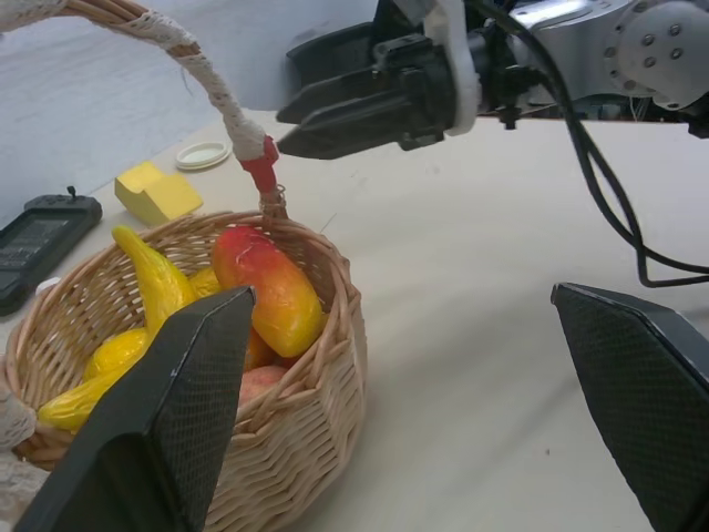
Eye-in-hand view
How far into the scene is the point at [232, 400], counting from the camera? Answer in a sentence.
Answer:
The estimated depth of the point at [232, 400] from the camera is 84 millimetres.
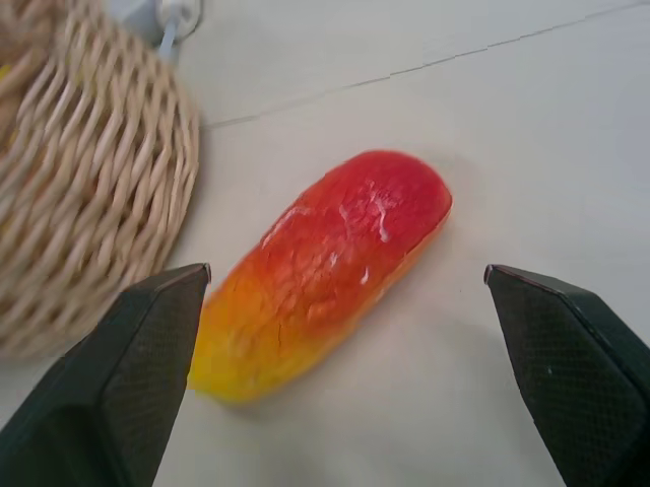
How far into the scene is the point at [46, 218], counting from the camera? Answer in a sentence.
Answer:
The estimated depth of the point at [46, 218] from the camera is 151 millimetres.
